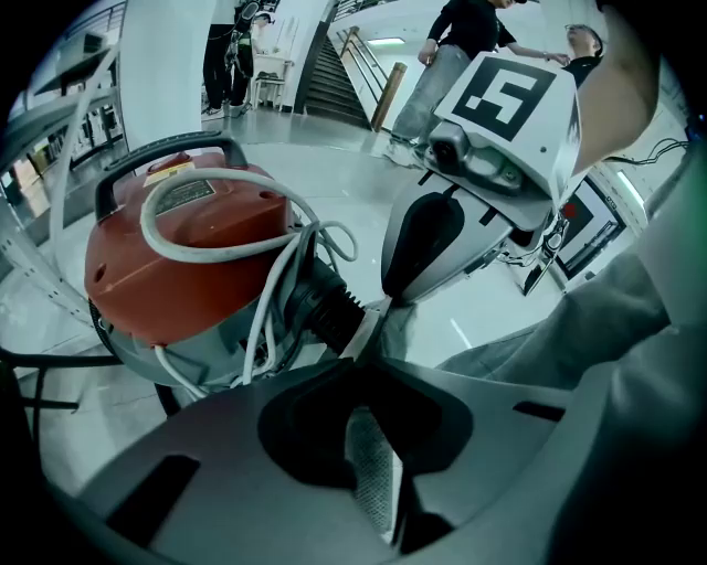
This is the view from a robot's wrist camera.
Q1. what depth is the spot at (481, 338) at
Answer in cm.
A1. 77.3 cm

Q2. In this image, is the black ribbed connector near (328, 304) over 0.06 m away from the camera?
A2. Yes

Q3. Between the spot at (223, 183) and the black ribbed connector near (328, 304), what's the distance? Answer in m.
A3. 0.134 m

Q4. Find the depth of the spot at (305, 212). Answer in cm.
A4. 14.4 cm

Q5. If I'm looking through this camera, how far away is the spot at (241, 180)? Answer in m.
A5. 0.088 m

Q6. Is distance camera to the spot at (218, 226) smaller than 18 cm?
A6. Yes

